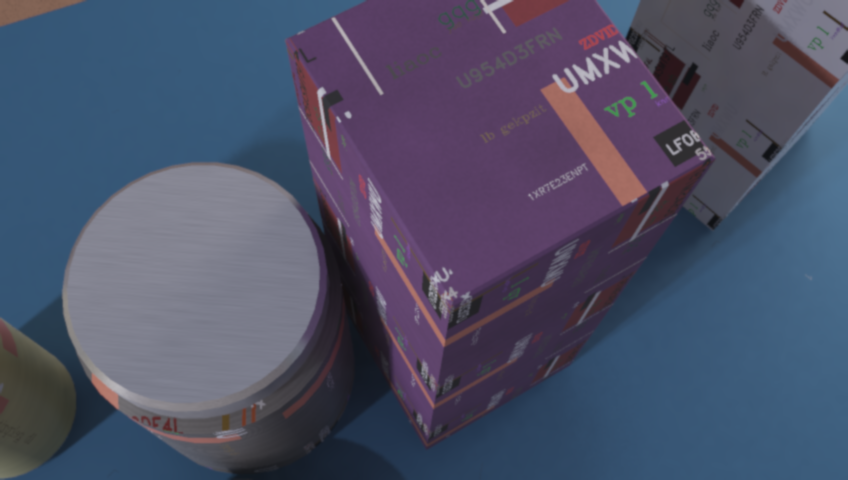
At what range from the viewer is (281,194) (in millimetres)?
294

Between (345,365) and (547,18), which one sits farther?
(345,365)

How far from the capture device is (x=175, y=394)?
0.271 m

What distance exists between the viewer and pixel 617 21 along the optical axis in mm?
459

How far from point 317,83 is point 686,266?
0.805ft

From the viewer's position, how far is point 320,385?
0.311 meters

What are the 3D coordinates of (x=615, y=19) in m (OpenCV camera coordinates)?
(0.091, -0.105, 0.459)

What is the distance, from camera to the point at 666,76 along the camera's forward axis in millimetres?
366

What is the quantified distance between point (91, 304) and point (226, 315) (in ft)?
0.129

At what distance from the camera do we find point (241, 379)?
27.3 centimetres

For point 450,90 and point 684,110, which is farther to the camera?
point 684,110

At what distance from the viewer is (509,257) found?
0.204m

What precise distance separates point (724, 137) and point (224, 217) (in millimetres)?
192

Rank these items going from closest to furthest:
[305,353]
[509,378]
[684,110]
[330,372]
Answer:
[305,353]
[330,372]
[509,378]
[684,110]

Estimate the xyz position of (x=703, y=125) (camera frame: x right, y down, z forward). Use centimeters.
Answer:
(10.7, -4.4, 37.1)

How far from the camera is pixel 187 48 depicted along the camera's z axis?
448 mm

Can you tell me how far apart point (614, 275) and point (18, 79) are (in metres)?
0.303

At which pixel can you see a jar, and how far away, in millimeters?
[213,316], 280 millimeters
